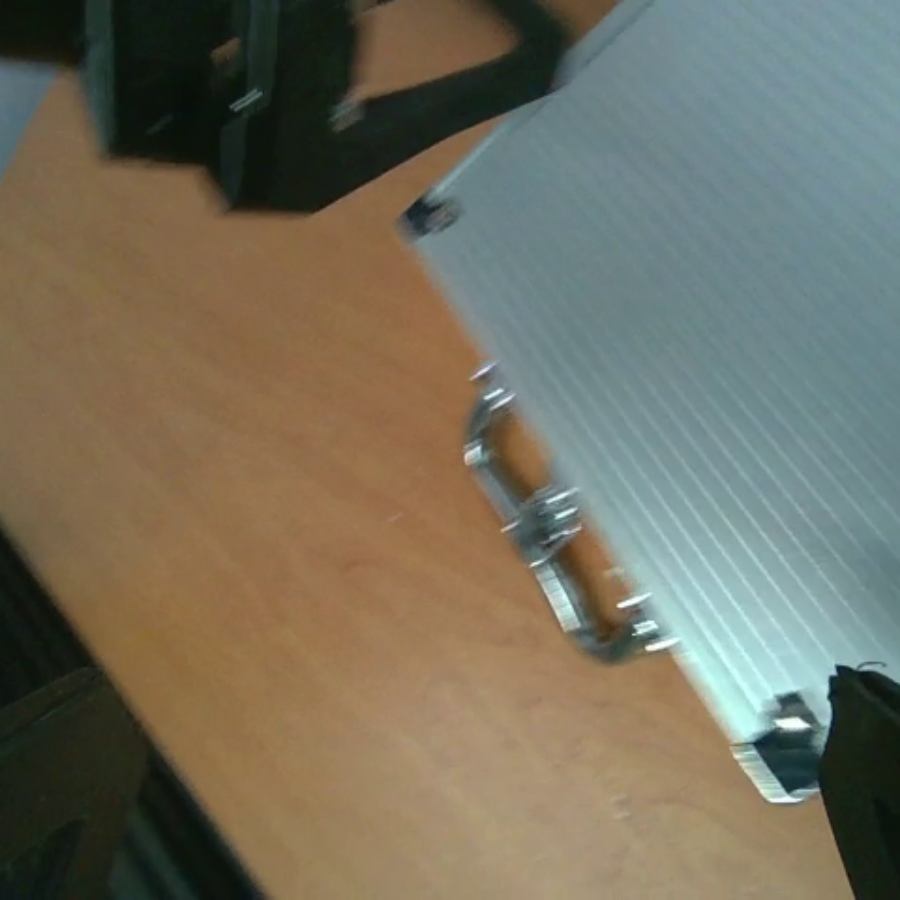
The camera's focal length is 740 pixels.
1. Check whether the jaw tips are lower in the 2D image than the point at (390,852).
No.
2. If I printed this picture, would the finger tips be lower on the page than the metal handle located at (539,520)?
Yes.
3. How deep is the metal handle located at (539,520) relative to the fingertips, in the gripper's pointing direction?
Approximately 159 mm.
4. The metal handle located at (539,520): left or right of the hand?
That's right.
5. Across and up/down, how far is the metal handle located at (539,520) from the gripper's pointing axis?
The gripper should go 22 mm to the right and 67 mm down.
